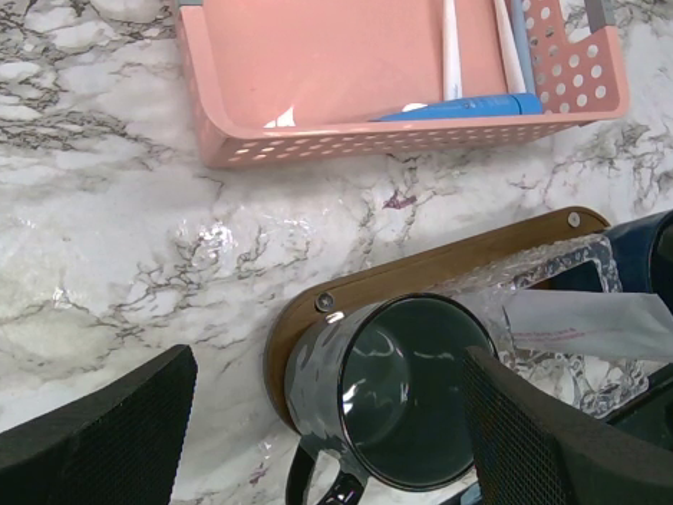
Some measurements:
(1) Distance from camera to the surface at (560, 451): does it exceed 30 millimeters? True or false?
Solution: true
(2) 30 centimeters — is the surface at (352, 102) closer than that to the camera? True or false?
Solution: false
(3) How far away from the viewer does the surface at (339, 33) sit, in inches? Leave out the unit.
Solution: 15.5
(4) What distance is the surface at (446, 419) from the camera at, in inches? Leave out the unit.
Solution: 11.6
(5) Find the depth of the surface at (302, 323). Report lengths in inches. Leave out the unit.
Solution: 12.9
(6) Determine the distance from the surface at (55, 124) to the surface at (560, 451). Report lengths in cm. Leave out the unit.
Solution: 31.7
